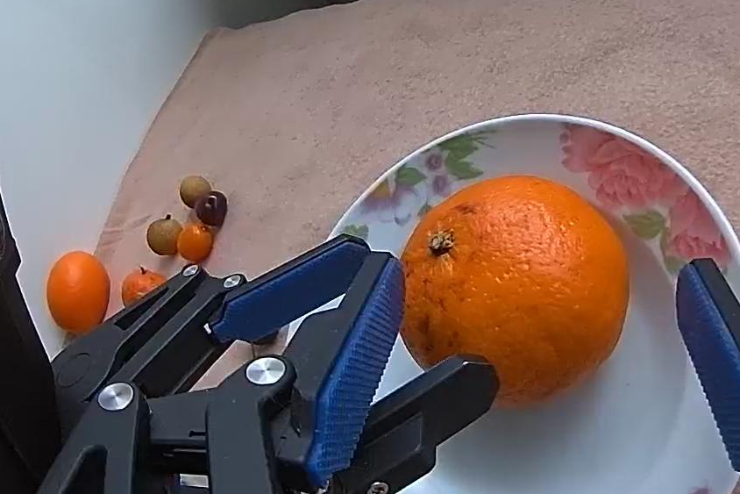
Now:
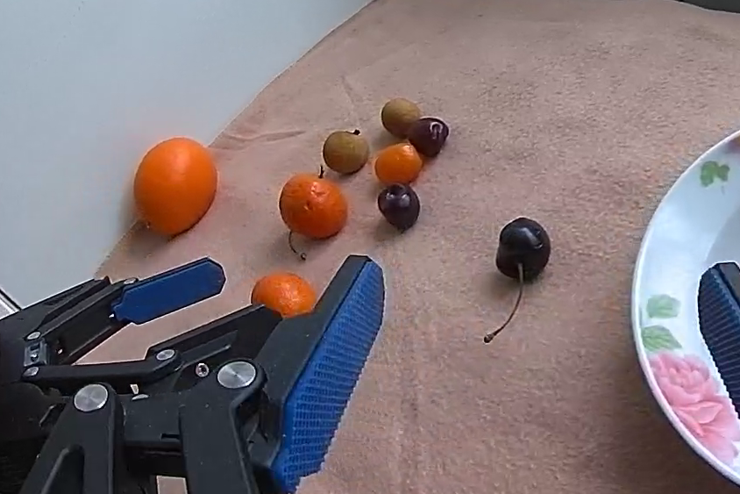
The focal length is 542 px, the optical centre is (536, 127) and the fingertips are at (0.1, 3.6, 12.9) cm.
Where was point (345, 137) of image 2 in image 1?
[158, 225]
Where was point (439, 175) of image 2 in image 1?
[224, 245]
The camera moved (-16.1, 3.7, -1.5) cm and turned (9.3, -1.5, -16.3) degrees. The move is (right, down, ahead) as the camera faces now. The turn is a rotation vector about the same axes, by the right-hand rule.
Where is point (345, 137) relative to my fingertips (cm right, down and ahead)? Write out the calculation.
In image 1: (158, 225)
Lens distortion: too large to triangulate
Depth by eye ≈ 32.9 cm
Right of the camera ≈ -12.1 cm
Down from the camera ≈ 0.6 cm
Offset = (right, down, depth) - fingertips = (-12.1, 0.6, 32.9) - (0.1, 3.6, 12.9) = (-12.2, -3.0, 20.0) cm
Would the fingertips close on that exact spot? no
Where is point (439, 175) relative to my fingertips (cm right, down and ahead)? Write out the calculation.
In image 1: (224, 245)
Lens distortion: too large to triangulate
Depth by eye ≈ 31.2 cm
Right of the camera = (x - centre x) * depth / focal length = (439 - 536) * 31.2 / 542 = -5.6 cm
Down from the camera = (y - centre y) * depth / focal length = (175 - 127) * 31.2 / 542 = 2.8 cm
Offset = (right, down, depth) - fingertips = (-5.6, 2.8, 31.2) - (0.1, 3.6, 12.9) = (-5.7, -0.8, 18.3) cm
Would the fingertips close on that exact spot? no
